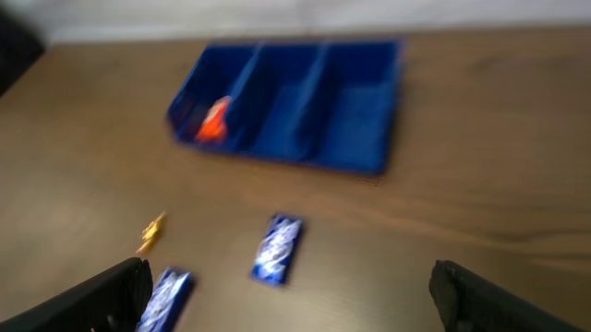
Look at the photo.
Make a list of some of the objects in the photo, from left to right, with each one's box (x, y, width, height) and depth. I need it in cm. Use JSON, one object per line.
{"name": "blue snack packet", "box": [136, 267, 58, 65], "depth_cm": 34.9}
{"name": "gold wrapped candy", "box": [137, 212, 30, 42], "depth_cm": 41.3}
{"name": "blue compartment tray", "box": [167, 42, 233, 132], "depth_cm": 41.6}
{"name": "orange wrapped candy", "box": [195, 96, 36, 46], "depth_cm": 46.1}
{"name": "blue snack packet", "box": [251, 214, 52, 72], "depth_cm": 33.6}

